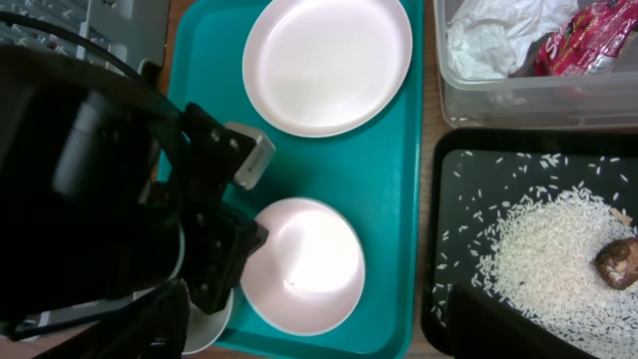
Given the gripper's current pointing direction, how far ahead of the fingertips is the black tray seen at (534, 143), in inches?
7.9 in.
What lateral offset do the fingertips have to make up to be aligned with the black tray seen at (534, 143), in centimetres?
Right by 19.1 cm.
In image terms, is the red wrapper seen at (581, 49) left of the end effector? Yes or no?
No.
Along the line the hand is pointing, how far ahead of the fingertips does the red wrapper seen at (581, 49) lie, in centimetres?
22.7 cm.
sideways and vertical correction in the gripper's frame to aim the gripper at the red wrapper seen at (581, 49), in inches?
Right by 8.9 in, up by 2.3 in.
